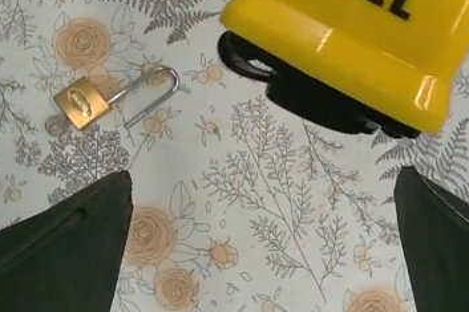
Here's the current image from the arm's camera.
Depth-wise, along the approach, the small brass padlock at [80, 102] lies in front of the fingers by 15.6 centimetres.
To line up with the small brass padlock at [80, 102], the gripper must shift left.
